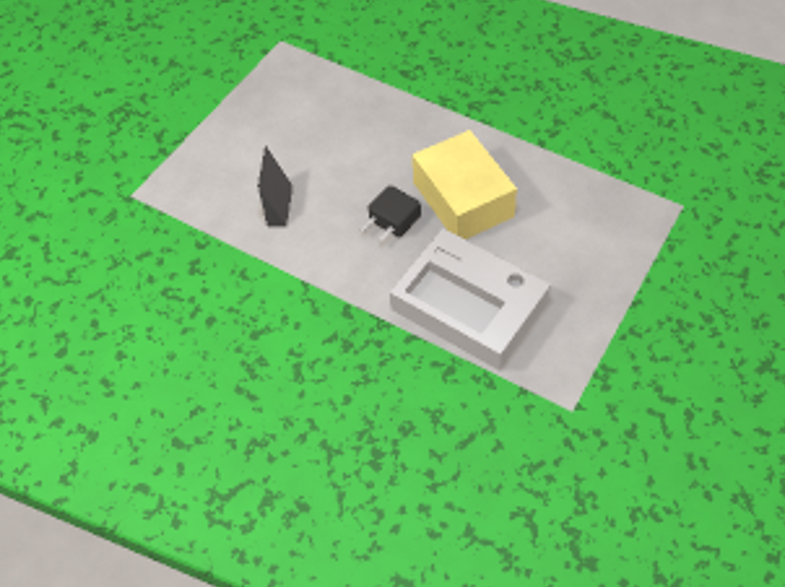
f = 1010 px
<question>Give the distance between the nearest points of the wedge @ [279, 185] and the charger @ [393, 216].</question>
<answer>67 millimetres</answer>
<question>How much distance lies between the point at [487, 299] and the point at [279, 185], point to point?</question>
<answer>210 millimetres</answer>
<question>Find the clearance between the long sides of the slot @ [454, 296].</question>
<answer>36 millimetres</answer>
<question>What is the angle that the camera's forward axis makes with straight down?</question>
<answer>34 deg</answer>
